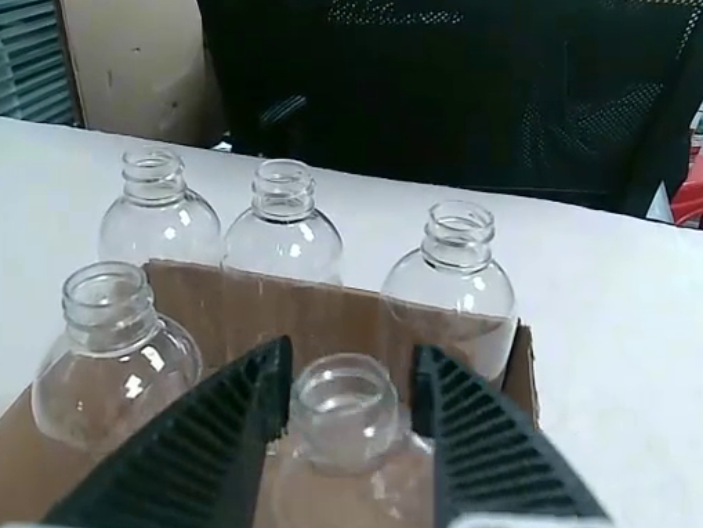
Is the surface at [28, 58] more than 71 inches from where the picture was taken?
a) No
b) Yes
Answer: a
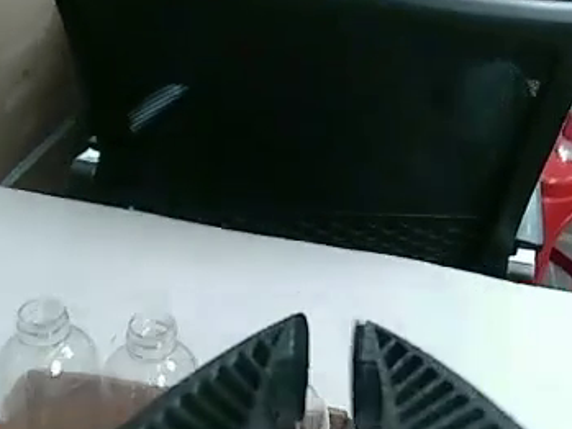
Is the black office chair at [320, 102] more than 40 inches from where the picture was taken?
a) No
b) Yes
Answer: a
